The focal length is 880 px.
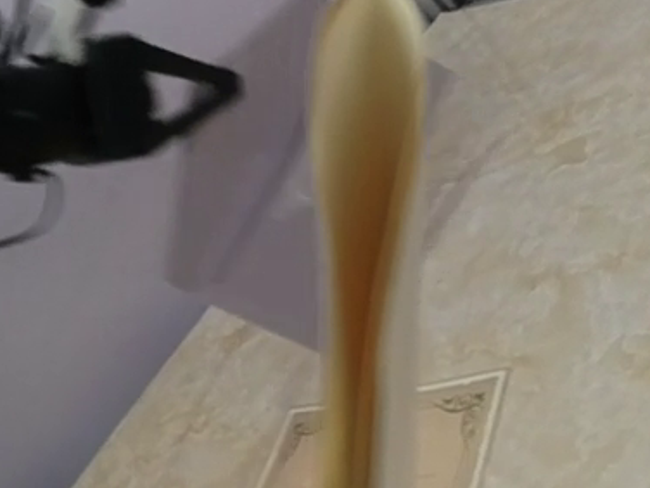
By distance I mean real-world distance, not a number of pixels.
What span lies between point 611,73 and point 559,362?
0.805 ft

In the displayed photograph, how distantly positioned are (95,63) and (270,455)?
282mm

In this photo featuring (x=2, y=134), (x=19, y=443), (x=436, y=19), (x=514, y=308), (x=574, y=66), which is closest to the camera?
(x=2, y=134)

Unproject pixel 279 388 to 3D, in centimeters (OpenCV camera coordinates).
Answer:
(-3.3, 10.4, 63.0)

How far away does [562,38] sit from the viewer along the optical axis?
2.220 feet

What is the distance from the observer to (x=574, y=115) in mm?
593

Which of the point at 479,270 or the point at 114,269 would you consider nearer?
the point at 479,270

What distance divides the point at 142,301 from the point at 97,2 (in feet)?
1.328

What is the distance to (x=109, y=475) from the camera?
0.732m

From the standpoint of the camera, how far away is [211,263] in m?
0.552

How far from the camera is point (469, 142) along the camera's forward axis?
0.672 metres

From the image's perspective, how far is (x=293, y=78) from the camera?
56.1 cm

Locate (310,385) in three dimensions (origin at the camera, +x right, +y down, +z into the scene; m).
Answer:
(-0.010, 0.097, 0.605)

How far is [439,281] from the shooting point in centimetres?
57.7

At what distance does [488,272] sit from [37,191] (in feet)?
1.417

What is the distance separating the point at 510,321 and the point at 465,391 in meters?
0.049

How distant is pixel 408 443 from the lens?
1.539 feet

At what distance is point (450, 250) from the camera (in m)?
0.593

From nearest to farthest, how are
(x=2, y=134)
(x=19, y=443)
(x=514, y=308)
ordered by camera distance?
(x=2, y=134)
(x=514, y=308)
(x=19, y=443)

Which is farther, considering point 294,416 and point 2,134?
point 294,416

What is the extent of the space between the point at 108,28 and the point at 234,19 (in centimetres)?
12.5

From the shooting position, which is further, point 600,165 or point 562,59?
point 562,59

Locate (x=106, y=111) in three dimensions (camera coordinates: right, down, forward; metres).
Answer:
(-0.114, -0.069, 0.451)
